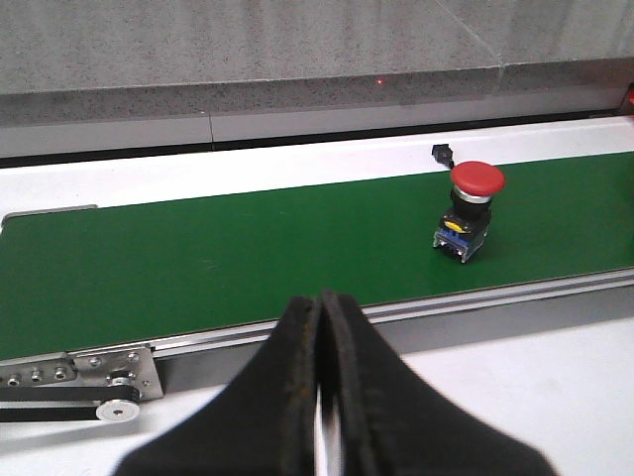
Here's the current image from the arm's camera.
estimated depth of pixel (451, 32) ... 27.4 in.
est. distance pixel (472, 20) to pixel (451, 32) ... 2.5 in.
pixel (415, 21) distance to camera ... 28.5 in.
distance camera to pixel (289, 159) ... 24.4 in.
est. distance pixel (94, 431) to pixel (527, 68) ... 24.1 in.
